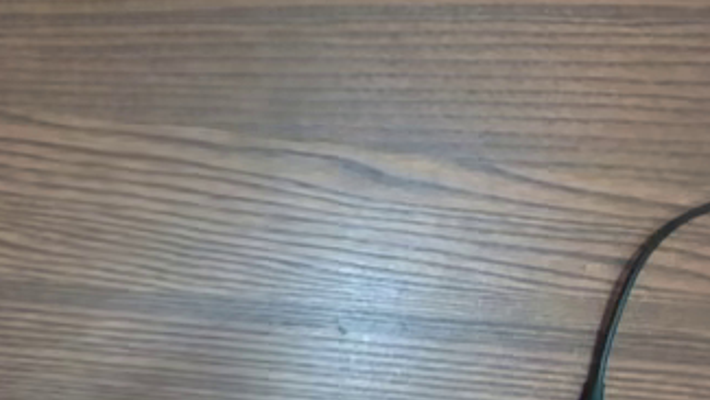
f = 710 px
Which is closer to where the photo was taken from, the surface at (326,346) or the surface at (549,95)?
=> the surface at (326,346)
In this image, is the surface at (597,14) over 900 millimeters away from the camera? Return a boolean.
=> false
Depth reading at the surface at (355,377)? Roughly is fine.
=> 293 millimeters
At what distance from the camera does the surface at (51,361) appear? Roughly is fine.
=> 276 millimeters
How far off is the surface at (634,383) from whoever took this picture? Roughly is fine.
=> 312 millimeters
